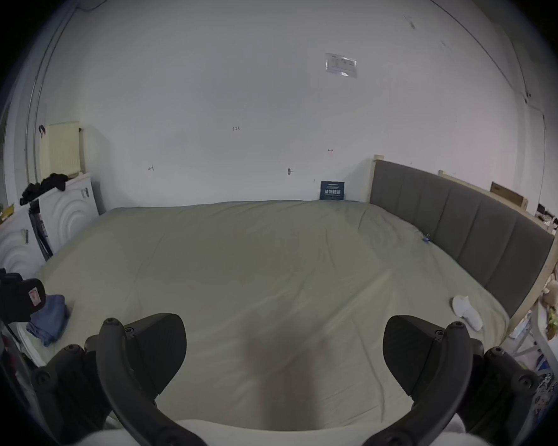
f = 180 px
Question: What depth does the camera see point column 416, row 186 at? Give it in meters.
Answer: 0.687 meters

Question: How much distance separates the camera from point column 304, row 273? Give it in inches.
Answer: 19.6 inches

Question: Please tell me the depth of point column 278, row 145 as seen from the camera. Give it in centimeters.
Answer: 107.1 centimeters

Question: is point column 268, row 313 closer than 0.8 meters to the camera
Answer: yes

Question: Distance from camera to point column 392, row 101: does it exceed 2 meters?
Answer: no

